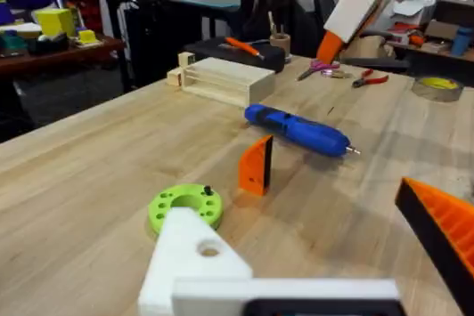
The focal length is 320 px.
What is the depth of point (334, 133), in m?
0.509
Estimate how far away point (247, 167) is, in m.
0.437
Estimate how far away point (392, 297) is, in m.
0.104
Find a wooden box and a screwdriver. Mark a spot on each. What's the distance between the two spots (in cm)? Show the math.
Wooden box: pixel (225, 80), depth ≈ 69.5 cm
Screwdriver: pixel (298, 130), depth ≈ 53.5 cm
Offset in the image plane ≈ 18.1 cm
Depth offset = 69.5 − 53.5 = 16.0 cm
Distance = √(offset in the image plane² + depth offset²) = √(18.1² + 16.0²) = 24.2 cm
